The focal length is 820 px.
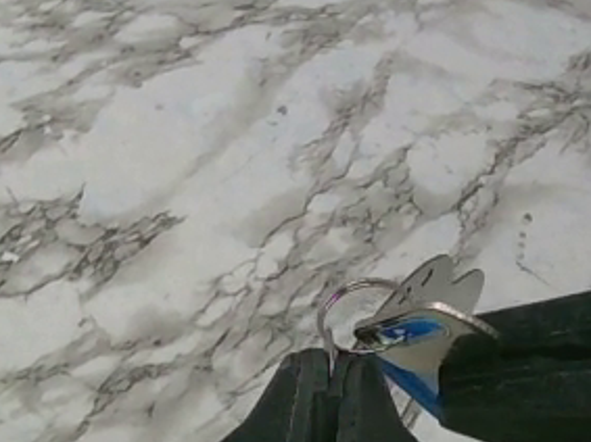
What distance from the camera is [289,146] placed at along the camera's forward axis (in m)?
0.506

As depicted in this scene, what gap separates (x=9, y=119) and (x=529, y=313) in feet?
1.346

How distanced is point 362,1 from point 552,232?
0.219 meters

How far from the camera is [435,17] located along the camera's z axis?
23.39 inches

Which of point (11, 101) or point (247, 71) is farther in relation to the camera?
point (247, 71)

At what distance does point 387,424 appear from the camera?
105 mm

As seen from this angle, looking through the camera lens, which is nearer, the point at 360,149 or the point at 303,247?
the point at 303,247

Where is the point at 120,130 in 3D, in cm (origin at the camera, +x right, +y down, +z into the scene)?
(-10.2, -5.3, 49.6)

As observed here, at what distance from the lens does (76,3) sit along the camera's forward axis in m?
0.549

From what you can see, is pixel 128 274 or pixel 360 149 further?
pixel 360 149

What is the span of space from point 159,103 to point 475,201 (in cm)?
20.2

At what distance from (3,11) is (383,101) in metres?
0.245

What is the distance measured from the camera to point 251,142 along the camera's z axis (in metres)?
0.505

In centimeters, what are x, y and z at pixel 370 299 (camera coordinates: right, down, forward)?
(4.2, 4.4, 45.4)

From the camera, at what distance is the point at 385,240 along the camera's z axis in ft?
1.567

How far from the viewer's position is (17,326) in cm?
41.8

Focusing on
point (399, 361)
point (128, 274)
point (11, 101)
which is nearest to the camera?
point (399, 361)

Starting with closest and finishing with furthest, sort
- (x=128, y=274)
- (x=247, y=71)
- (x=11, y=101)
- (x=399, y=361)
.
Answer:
(x=399, y=361) < (x=128, y=274) < (x=11, y=101) < (x=247, y=71)

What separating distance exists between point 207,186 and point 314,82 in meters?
0.111

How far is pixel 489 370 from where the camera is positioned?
0.144m

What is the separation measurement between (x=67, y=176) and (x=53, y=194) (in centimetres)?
1.4

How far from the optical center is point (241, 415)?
0.406m

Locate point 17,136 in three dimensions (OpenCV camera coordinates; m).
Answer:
(-0.156, -0.047, 0.483)
